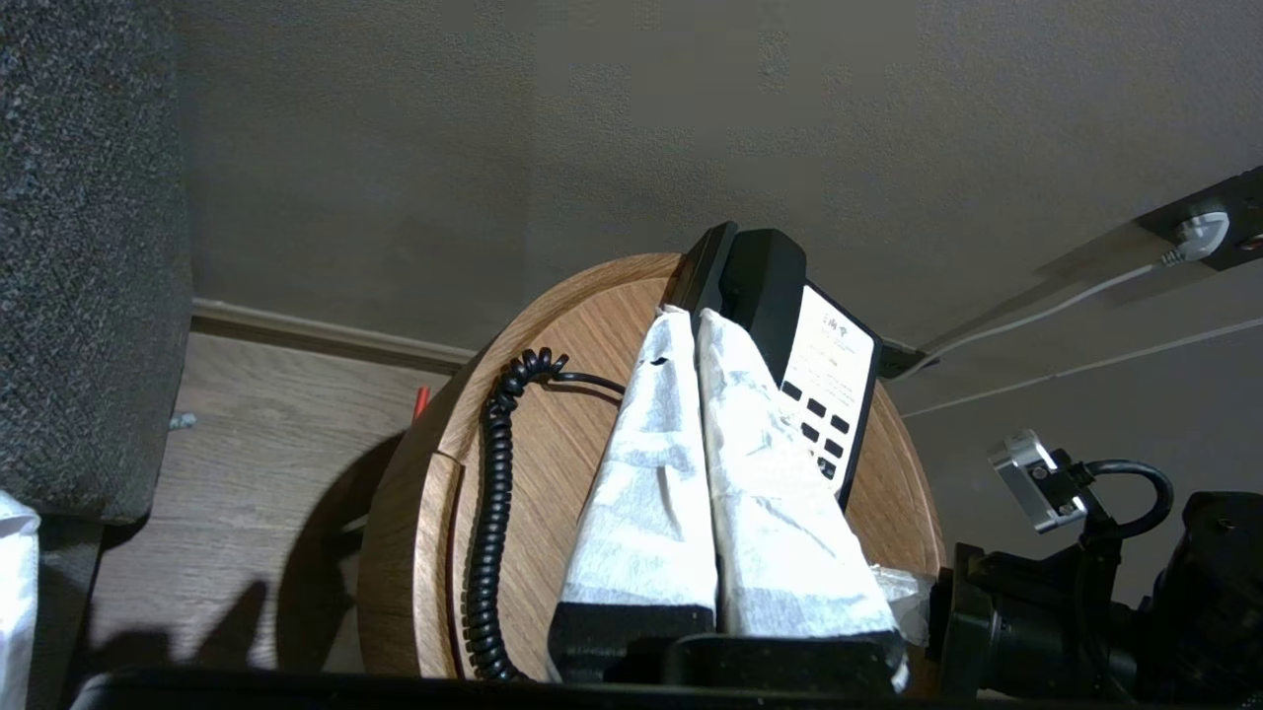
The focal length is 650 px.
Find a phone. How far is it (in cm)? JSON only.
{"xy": [743, 267], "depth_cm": 38.4}
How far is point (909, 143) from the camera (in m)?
0.485
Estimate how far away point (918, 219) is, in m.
0.582
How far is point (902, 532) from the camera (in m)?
0.501
